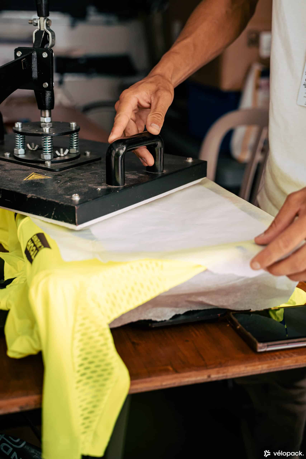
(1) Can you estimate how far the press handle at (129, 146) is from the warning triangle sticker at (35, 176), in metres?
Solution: 0.177 metres
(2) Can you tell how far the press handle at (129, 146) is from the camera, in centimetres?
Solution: Around 110.8 centimetres.
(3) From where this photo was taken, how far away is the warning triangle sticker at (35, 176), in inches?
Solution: It's roughly 45.9 inches from the lens.
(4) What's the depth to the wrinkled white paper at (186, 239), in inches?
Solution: 41.0 inches, roughly.
